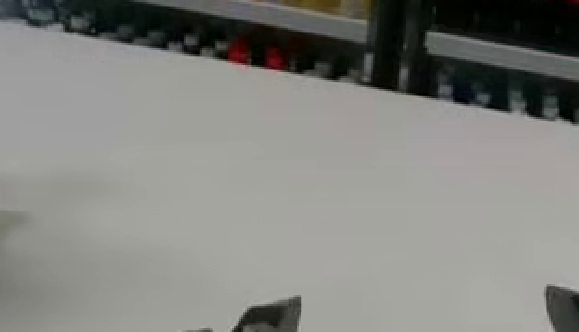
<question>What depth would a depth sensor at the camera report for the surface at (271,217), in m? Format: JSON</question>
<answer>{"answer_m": 0.438}</answer>
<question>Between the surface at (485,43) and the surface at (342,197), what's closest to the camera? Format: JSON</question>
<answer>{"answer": "surface at (342,197)"}</answer>
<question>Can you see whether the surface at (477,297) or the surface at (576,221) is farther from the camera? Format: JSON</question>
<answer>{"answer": "surface at (576,221)"}</answer>
